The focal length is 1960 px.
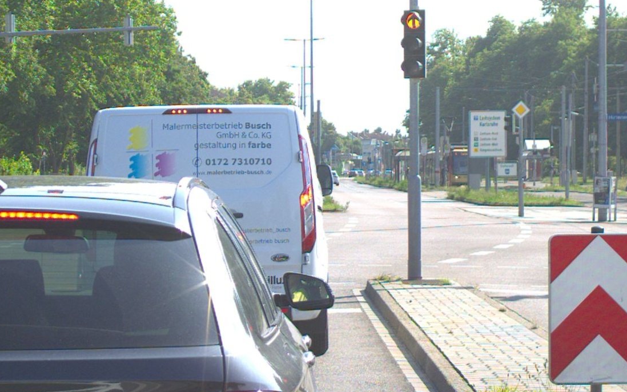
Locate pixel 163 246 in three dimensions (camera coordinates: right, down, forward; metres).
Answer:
(-0.38, 0.13, 4.91)

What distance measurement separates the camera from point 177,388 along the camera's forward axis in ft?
15.1

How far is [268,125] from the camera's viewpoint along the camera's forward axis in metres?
14.8

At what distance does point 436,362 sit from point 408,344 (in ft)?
5.84

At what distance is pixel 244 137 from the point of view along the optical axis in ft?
48.4

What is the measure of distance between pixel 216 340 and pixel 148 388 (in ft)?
0.79

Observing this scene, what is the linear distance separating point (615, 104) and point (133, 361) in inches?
2065

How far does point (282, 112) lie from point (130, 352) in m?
10.1

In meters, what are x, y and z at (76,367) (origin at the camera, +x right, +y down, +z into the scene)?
(-0.56, 0.40, 4.59)

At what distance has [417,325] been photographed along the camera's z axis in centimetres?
1709

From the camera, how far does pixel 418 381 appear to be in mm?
13666

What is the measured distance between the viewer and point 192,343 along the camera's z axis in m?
4.57

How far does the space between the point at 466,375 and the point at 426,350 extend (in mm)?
2848

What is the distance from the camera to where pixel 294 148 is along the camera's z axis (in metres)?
14.8

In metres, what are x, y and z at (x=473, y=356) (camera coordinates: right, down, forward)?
(1.17, 1.16, 14.29)

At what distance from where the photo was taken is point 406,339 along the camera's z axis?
1700 centimetres

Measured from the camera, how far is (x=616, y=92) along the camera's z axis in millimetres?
55372
